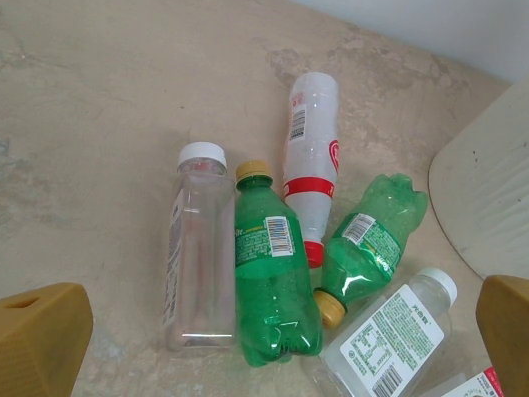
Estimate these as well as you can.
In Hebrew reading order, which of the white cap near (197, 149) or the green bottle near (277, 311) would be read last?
The white cap.
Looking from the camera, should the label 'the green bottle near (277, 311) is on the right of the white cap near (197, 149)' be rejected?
No.
